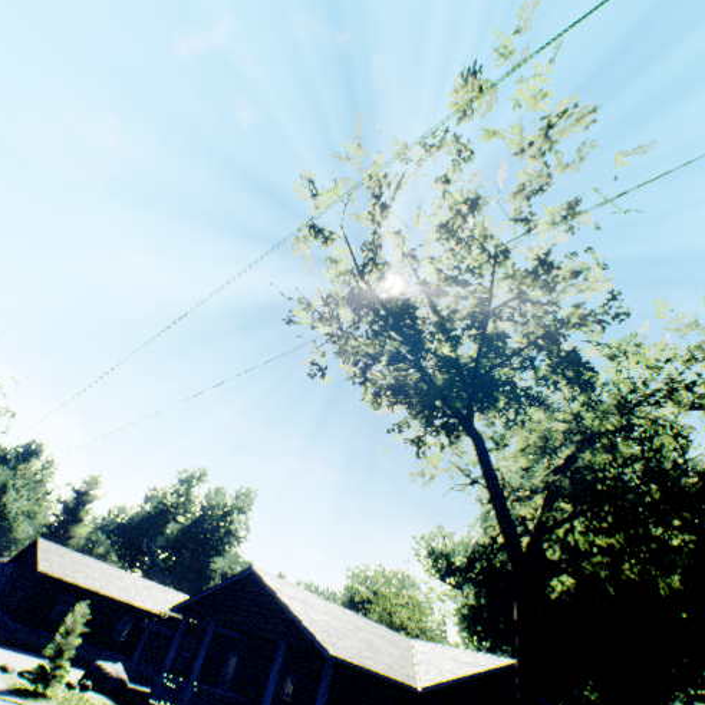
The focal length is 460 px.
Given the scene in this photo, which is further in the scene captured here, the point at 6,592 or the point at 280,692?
the point at 6,592

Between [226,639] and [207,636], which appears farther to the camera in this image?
[226,639]

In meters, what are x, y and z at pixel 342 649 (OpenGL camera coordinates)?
(-0.36, -9.54, -14.47)

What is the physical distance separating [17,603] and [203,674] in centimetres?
1725

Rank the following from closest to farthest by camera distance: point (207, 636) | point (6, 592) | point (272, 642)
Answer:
point (207, 636), point (272, 642), point (6, 592)

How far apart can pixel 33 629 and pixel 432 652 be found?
28298mm

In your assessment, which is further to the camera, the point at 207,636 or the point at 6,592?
the point at 6,592

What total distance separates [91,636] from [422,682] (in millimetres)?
29258

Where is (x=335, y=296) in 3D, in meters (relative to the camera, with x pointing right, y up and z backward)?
(-0.66, 1.96, -16.34)

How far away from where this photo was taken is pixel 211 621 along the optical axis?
62.4ft

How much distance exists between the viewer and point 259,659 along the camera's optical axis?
22747 mm

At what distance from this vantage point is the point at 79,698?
1972cm

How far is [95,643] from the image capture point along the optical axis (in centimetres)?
3256

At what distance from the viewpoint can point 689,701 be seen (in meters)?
38.8

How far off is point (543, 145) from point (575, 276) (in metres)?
3.23

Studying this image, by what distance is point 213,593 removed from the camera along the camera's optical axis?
19.8m

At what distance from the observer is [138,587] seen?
124 feet

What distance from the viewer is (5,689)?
1632cm

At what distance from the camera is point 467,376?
54.5ft

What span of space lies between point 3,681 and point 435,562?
2817 centimetres

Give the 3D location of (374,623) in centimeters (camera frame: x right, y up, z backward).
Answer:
(97, -1295, -2167)

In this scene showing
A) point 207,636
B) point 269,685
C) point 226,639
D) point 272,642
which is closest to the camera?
point 269,685

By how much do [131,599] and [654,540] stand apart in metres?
36.9
